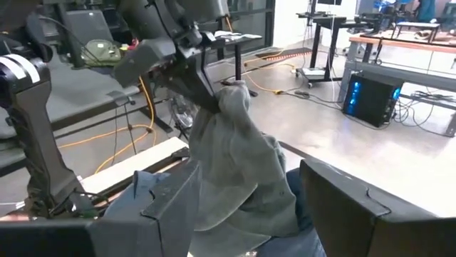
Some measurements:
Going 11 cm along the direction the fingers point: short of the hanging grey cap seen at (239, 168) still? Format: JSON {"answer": true}
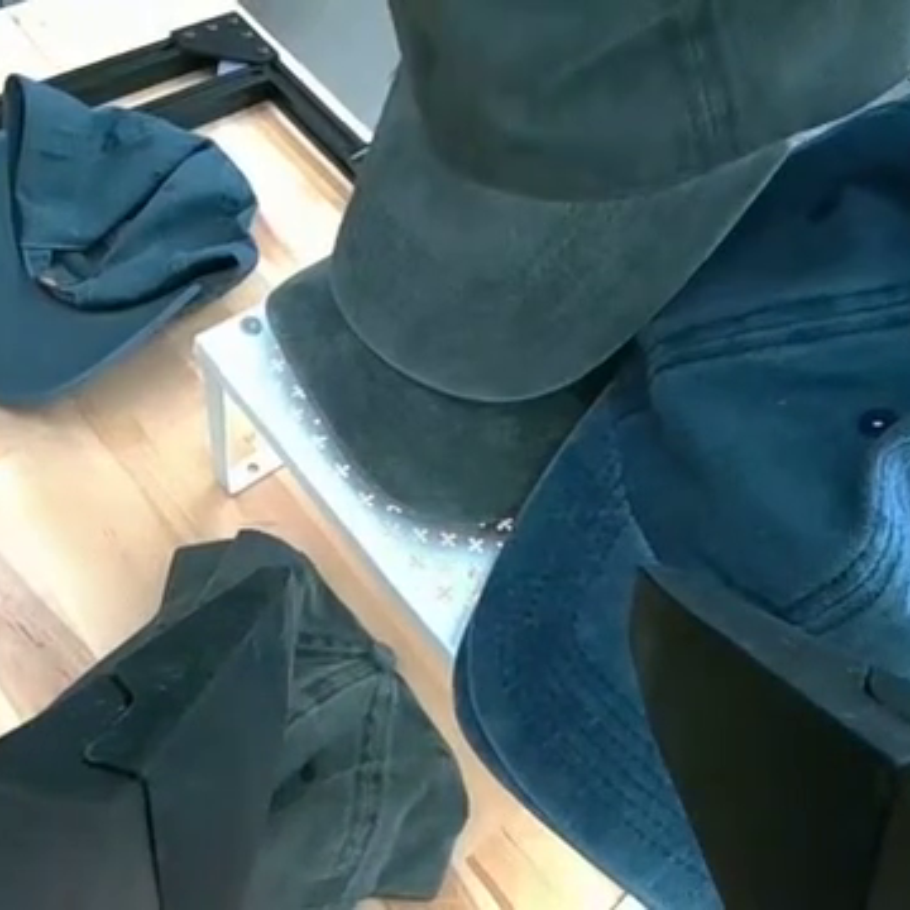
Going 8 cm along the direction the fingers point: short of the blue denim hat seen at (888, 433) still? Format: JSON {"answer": true}
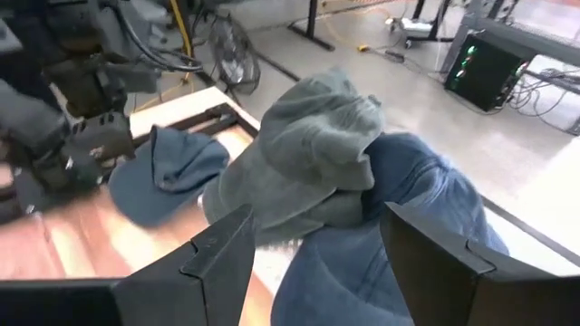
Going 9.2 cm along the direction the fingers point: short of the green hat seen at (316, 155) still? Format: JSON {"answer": true}
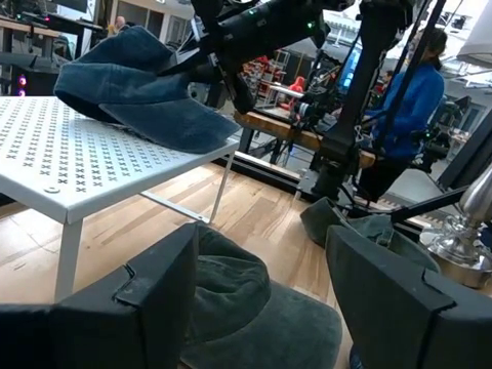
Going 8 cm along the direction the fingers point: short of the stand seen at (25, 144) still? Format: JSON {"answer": true}
